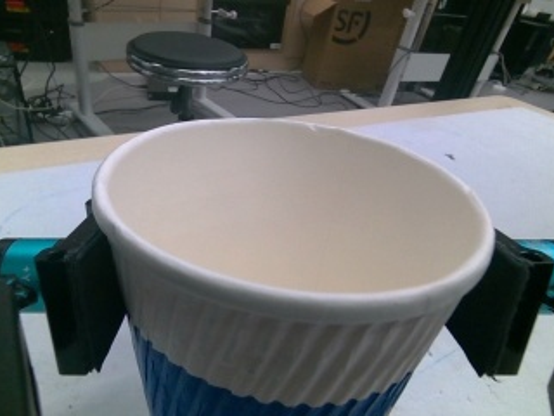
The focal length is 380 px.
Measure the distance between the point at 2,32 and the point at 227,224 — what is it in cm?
262.3

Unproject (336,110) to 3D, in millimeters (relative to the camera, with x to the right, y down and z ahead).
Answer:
(348, -583, 2280)

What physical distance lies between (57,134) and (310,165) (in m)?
1.680

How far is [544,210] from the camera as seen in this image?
0.302 meters

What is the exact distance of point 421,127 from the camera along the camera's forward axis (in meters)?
0.408

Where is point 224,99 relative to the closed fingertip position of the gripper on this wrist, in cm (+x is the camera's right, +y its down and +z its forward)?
(-30.2, -62.2, 200.0)

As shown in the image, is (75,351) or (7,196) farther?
(7,196)

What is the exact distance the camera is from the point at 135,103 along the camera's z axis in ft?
6.243

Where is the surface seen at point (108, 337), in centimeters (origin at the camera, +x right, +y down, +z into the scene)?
(-3.5, 2.7, 7.6)

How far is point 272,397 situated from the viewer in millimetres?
62

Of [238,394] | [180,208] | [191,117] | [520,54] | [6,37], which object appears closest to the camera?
[238,394]

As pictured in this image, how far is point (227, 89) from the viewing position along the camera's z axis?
7.455ft

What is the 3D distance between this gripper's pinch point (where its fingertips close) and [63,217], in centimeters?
14.9

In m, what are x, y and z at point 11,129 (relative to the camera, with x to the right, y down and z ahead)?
(-0.950, -0.282, 1.250)

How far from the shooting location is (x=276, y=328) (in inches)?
2.05

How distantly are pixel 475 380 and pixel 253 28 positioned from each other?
2.734 m

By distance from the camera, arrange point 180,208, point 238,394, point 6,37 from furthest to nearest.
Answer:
1. point 6,37
2. point 180,208
3. point 238,394

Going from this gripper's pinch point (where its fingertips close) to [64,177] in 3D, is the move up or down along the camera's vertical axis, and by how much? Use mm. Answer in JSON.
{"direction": "up", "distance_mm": 27}

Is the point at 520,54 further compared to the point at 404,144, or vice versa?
the point at 520,54

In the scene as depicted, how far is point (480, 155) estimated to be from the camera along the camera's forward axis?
373mm

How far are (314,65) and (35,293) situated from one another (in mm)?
2723

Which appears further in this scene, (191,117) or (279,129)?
(191,117)

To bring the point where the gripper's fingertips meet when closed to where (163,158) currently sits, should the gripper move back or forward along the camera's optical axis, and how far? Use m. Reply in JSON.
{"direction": "back", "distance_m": 0.026}

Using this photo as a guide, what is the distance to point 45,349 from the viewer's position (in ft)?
0.440

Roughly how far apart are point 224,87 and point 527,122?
2.019 meters

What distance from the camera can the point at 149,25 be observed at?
159.2 cm

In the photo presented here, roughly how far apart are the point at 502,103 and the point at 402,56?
1699mm
